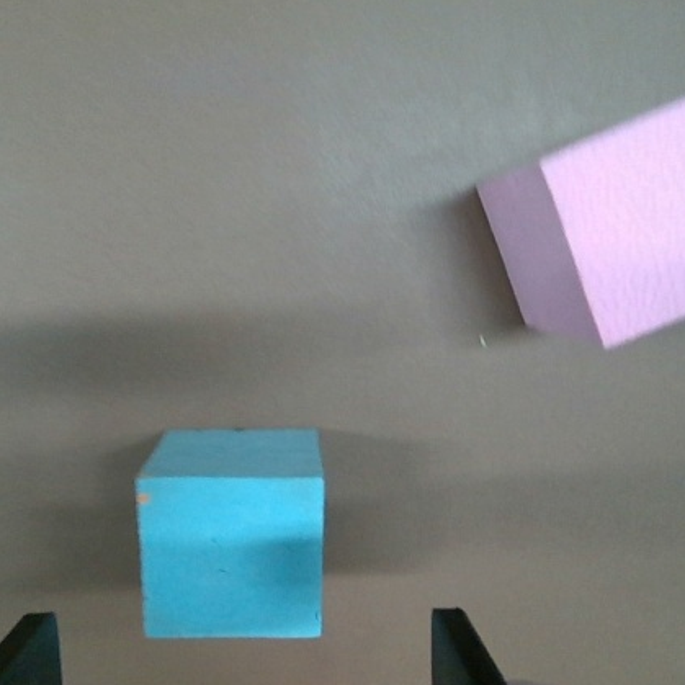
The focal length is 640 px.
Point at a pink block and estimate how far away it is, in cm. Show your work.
Location: (646, 224)
Opposite edges: (606, 131), (680, 319)
Span in pixels = √((680 − 606)² + (319 − 131)²) = 202 px
Real span ≈ 6.1 cm
Distance from the camera = focal length × real span / span in pixels = 640 × 6.1 / 202 = 19.3 cm
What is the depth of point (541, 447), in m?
0.262
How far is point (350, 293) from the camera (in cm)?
25.0
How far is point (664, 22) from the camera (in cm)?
23.0
